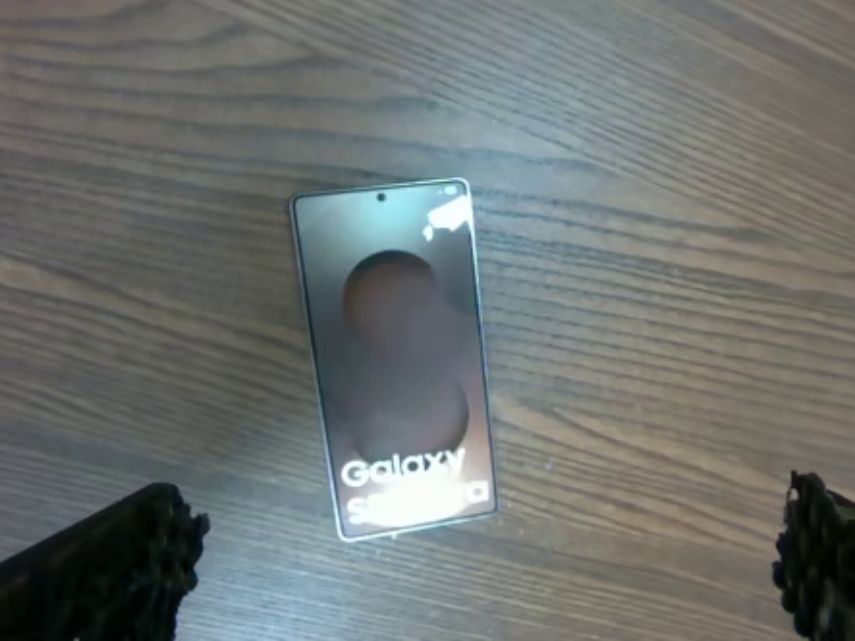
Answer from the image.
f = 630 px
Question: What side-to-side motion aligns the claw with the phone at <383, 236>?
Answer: 4.8 cm left

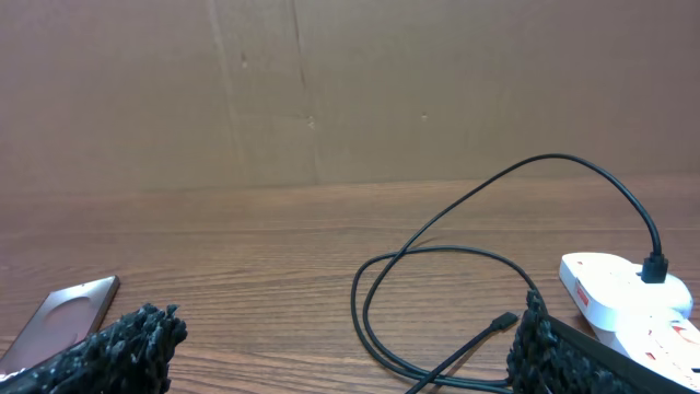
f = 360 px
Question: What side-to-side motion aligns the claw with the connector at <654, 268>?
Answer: 22.8 cm right

